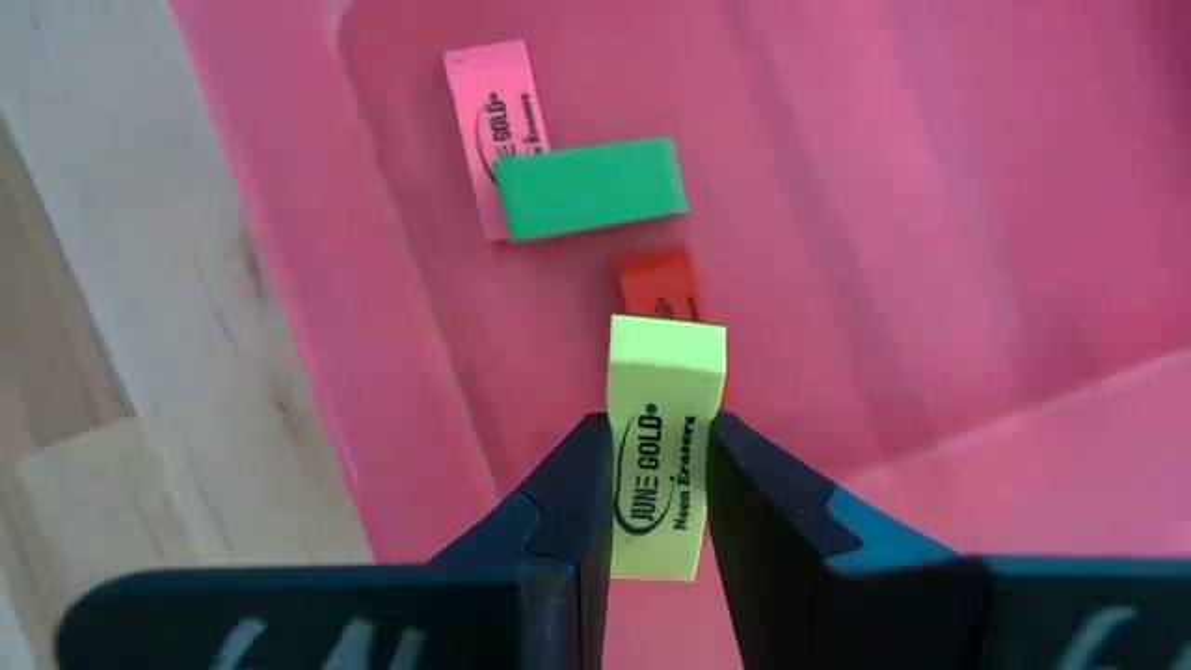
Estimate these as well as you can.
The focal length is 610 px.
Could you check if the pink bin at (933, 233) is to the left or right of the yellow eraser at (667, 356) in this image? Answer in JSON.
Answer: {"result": "right"}
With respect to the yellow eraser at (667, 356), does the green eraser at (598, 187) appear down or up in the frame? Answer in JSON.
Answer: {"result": "up"}
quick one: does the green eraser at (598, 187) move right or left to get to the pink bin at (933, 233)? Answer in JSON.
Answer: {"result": "right"}
